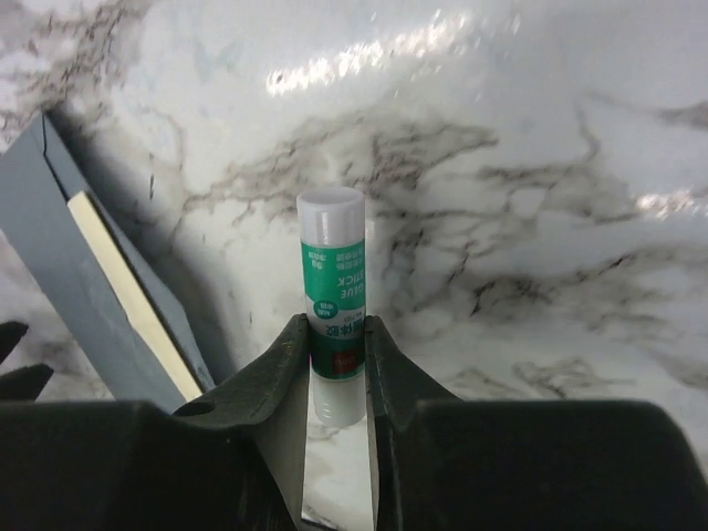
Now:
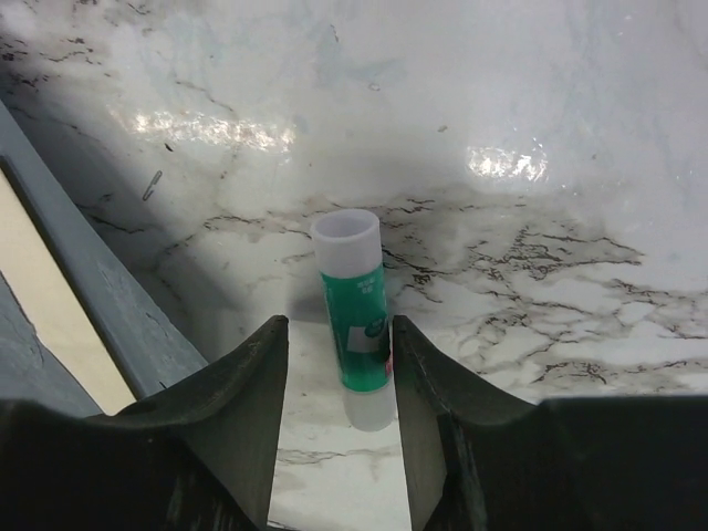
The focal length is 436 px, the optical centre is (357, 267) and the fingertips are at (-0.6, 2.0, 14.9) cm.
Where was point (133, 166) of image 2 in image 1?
[140, 176]
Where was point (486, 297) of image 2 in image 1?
[378, 220]
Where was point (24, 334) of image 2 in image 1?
[122, 319]
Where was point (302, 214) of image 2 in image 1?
[229, 180]
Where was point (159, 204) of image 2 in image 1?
[158, 199]
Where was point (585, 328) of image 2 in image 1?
[487, 234]
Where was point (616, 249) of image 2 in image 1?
[465, 134]
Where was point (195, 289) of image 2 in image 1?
[195, 262]
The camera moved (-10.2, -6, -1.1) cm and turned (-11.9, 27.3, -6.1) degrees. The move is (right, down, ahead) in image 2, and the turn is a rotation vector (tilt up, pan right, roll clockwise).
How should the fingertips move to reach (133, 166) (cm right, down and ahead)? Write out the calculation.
Same point in image 1: (140, 176)
Lens distortion: small
Without the rotation = (140, 176) rotated by (11.9, -27.3, 6.1) degrees = (-262, -62)
Shift in x = -262 - 133 = -395 px
Pixels from centre = -262 - 357 = -619 px
Depth = (focal length · move right - pixels from centre · move ahead) / shift = (436 · (-10.2) - (-619) · (-1.1)) / (-395) = (-4447.2 - 680.9) / (-395) = -5128.1 / (-395) = 13.0 cm
Right of the camera = (x - centre x) · depth / focal length = (133 - 357) · 13.0 / 436 = -6.7 cm
Down from the camera = (y - centre y) · depth / focal length = (166 - 267) · 13.0 / 436 = -3.0 cm
From the fingertips = (right, down, depth) - fingertips = (-6.7, -3.0, 13.0) - (-0.6, 2.0, 14.9) = (-6.1, -5.0, -1.9) cm
Is that point where the fingertips would close? no
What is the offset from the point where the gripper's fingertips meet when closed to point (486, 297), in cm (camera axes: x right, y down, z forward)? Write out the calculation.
Same point in image 1: (378, 220)
Lens distortion: small
Without the rotation = (378, 220) rotated by (11.9, -27.3, 6.1) degrees = (164, 104)
Shift in x = 164 - 486 = -322 px
Pixels from centre = 164 - 357 = -193 px
Depth = (focal length · move right - pixels from centre · move ahead) / shift = (436 · (-10.2) - (-193) · (-1.1)) / (-322) = (-4447.2 - 212.3) / (-322) = -4659.5 / (-322) = 14.5 cm
Right of the camera = (x - centre x) · depth / focal length = (486 - 357) · 14.5 / 436 = 4.3 cm
Down from the camera = (y - centre y) · depth / focal length = (297 - 267) · 14.5 / 436 = 1.0 cm
From the fingertips = (right, down, depth) - fingertips = (4.3, 1.0, 14.5) - (-0.6, 2.0, 14.9) = (4.9, -1.0, -0.4) cm
Is that point where the fingertips would close? maybe
